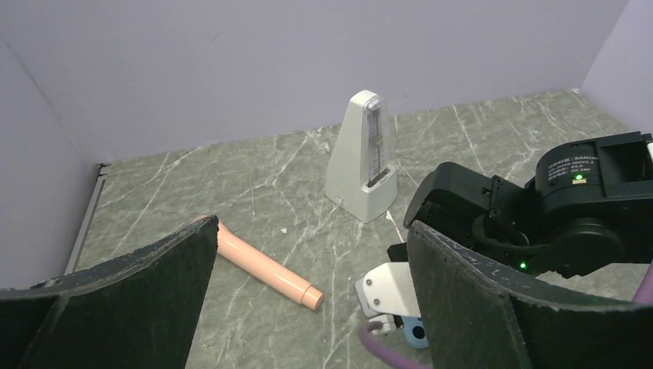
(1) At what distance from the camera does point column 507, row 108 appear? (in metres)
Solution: about 0.787 m
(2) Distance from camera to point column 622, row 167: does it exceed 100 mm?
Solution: yes
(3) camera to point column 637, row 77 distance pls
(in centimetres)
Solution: about 72.8 cm
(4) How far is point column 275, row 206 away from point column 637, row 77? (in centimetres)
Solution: about 83.9 cm
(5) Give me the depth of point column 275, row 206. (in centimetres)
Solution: about 58.8 cm
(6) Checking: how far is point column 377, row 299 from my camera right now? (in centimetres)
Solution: about 31.6 cm
